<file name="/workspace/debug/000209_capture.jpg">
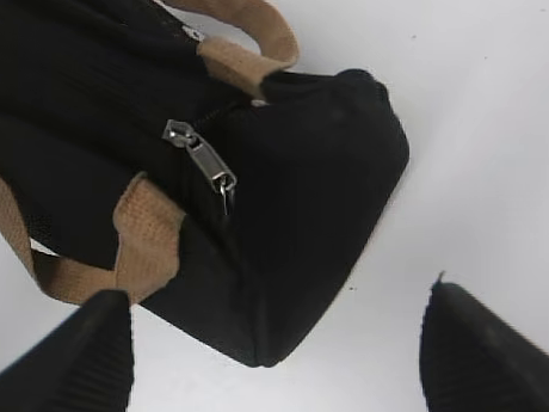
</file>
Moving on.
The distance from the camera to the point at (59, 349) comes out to 9.2 centimeters.
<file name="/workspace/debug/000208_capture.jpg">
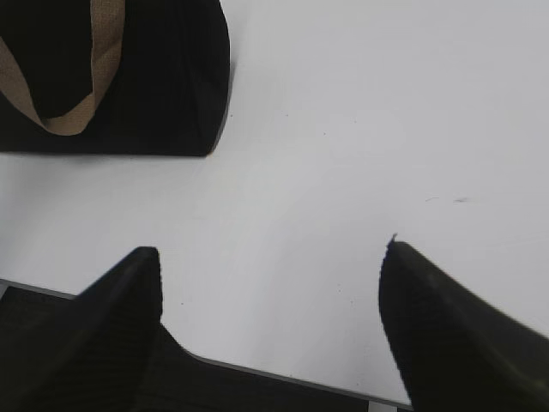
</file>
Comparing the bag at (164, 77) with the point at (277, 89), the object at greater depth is the point at (277, 89).
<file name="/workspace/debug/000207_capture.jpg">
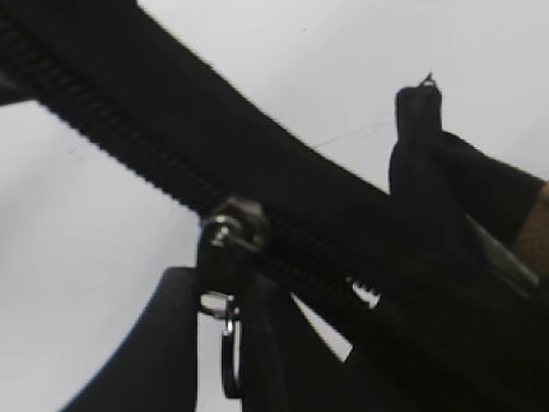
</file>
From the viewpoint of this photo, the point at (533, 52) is 34.6 centimeters away.
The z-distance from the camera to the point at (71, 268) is 35.5 centimeters.
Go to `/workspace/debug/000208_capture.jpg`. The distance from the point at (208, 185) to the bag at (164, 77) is 10.7 centimeters.
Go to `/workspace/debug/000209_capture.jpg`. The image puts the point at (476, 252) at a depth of 36.4 centimeters.
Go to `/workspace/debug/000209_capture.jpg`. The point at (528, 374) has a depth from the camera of 8.4 centimeters.
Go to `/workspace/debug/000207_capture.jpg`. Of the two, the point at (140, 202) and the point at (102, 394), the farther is the point at (140, 202).
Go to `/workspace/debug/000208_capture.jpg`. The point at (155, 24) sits 33.6 centimeters from the camera.
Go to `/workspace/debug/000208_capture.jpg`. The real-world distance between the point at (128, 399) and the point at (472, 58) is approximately 51.4 centimeters.
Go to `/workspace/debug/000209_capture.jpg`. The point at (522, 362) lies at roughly 8.7 centimeters from the camera.
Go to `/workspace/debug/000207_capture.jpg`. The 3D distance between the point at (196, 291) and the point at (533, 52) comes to 29.9 centimeters.
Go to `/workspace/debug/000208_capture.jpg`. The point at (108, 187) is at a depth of 41.1 centimeters.
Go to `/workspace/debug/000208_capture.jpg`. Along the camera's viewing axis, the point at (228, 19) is 55.2 centimeters out.
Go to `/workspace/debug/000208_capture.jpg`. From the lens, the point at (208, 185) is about 40.8 centimeters away.
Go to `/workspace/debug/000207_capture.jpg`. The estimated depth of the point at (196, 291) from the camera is 10.6 centimeters.
